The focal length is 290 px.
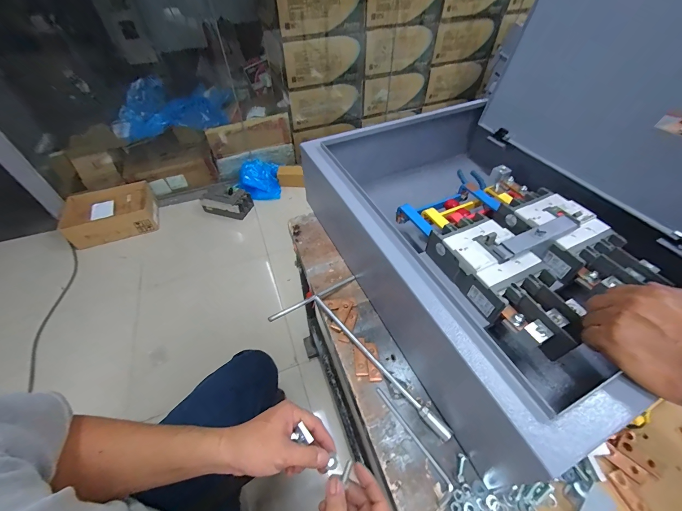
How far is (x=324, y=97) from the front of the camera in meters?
1.61

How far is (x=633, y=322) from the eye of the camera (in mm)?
285

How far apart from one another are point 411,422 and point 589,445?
199 mm

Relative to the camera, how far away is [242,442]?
13.07 inches

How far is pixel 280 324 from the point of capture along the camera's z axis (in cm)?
143.7

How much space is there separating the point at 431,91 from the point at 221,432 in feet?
7.08

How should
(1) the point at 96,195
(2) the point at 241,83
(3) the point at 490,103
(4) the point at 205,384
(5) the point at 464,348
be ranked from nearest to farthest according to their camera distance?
(5) the point at 464,348
(4) the point at 205,384
(3) the point at 490,103
(1) the point at 96,195
(2) the point at 241,83

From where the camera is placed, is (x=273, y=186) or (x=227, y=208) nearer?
(x=227, y=208)

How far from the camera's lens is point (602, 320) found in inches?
12.16

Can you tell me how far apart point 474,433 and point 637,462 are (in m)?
0.19

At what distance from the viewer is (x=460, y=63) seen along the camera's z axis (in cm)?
184.8

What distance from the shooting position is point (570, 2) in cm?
53.8

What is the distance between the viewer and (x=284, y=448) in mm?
336

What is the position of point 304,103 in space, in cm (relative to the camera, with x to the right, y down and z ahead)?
(-20.2, -83.9, 160.6)

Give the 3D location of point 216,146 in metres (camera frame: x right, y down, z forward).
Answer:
(-0.691, -0.609, 1.620)

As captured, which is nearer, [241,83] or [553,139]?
[553,139]

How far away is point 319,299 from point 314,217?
0.23 m

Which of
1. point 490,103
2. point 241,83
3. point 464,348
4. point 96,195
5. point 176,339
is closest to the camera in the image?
point 464,348

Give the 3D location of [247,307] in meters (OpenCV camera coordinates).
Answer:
(-0.463, 0.258, 1.433)

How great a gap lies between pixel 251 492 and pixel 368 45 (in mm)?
2002

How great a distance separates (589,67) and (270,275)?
1.29 metres

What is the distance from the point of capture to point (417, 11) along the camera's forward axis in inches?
61.04

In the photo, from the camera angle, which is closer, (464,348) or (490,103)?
(464,348)
